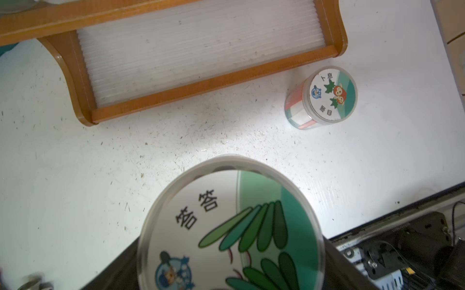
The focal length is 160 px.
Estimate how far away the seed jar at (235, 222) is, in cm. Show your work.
Physical span ~ 7.5 cm
Edges: (144, 222), (317, 222)
Span in pixels = 317 - 144 = 173 px
Distance from the camera = focal length * physical span / span in pixels = 160 * 7.5 / 173 = 6.9 cm
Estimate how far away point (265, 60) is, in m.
0.33
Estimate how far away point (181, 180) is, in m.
0.07
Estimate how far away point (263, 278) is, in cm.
6.7
